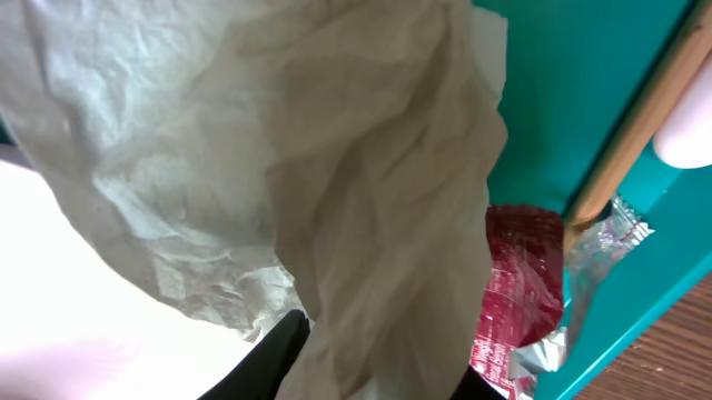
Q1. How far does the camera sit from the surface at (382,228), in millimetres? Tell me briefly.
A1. The estimated depth of the surface at (382,228) from the camera is 72 mm.

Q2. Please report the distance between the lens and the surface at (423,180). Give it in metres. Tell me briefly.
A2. In this image, the depth of the surface at (423,180) is roughly 0.074 m.

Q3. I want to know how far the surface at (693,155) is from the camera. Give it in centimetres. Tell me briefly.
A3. Relative to the camera, the surface at (693,155) sits at a depth of 9.2 cm.

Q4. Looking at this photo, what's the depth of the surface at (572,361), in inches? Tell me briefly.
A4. In camera coordinates, the surface at (572,361) has a depth of 5.2 in.

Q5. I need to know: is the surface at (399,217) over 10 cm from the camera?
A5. Nope.

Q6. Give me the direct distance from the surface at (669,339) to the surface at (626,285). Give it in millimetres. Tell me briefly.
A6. The surface at (669,339) and the surface at (626,285) are 53 mm apart.

